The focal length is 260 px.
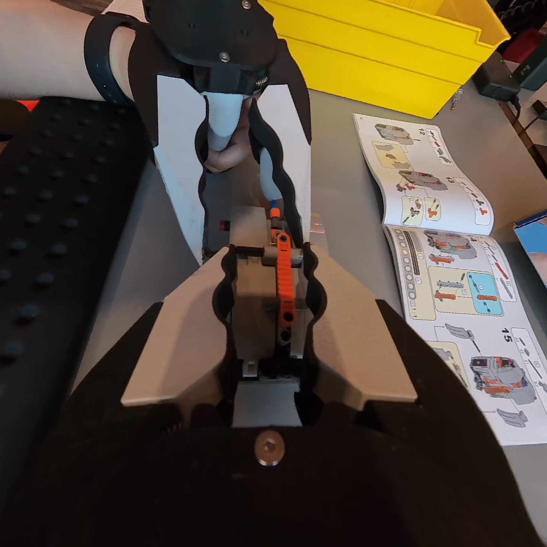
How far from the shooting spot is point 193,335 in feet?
0.263

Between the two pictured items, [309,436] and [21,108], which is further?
[21,108]

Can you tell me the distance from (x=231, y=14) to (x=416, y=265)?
0.750ft

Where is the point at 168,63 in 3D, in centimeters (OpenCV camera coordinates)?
(-5.7, -11.4, 13.7)

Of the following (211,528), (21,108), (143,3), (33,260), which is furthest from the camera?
(21,108)

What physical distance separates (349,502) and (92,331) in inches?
7.29

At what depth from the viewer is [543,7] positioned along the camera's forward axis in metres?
1.663

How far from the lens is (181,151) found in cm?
13.3

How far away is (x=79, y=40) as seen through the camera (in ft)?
0.643

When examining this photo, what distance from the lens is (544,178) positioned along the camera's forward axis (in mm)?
348

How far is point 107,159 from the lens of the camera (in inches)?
8.32

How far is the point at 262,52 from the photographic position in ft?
0.493

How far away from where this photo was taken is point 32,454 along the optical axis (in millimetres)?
133

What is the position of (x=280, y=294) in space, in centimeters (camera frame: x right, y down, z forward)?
(0.4, 1.0, 13.6)

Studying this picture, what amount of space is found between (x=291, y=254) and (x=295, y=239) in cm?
1.3

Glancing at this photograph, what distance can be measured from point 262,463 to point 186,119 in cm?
15.3

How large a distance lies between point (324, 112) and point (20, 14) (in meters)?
0.292

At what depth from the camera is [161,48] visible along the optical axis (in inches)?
5.40

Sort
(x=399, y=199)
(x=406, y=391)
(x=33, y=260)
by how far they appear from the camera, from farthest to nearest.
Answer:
(x=399, y=199) → (x=33, y=260) → (x=406, y=391)

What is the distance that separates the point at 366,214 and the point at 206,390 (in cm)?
24.3

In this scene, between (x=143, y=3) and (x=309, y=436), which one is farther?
(x=143, y=3)

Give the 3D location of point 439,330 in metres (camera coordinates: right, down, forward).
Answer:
(0.139, 0.047, 0.216)

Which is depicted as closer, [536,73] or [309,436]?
[309,436]
